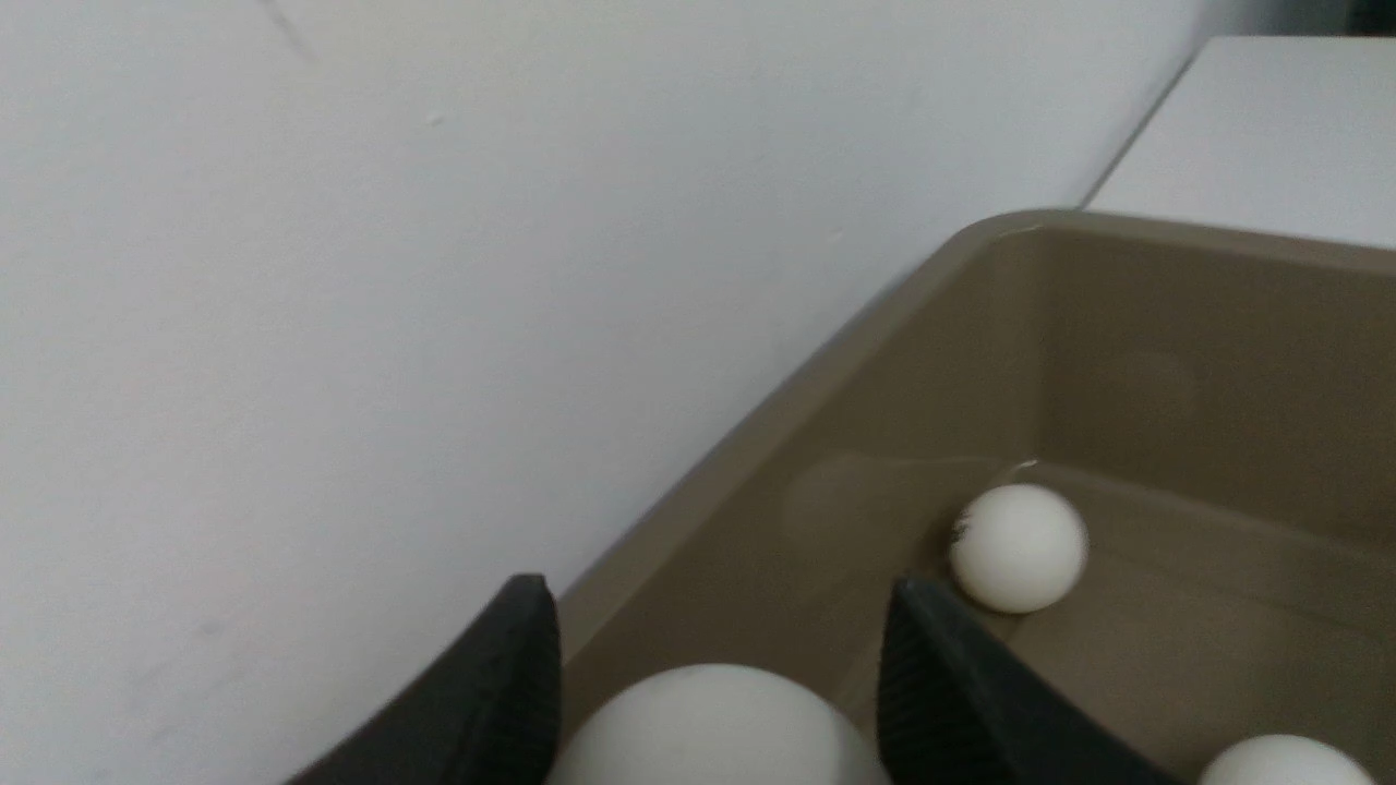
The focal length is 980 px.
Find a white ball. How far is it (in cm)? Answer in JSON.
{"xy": [1020, 530], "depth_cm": 28.7}
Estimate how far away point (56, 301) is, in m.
0.13
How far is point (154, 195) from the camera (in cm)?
13.5
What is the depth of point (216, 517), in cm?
15.7
